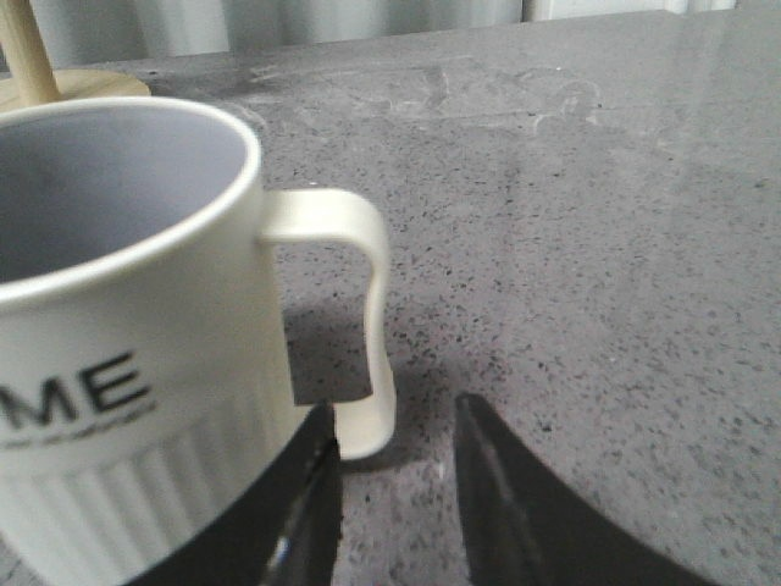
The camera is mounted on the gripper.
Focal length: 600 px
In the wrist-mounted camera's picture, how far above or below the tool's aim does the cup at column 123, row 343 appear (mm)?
27 millimeters up.
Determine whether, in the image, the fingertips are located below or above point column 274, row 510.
Above.
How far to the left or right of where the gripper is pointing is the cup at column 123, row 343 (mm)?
45 millimeters left.
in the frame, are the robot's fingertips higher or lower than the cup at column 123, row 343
Lower.
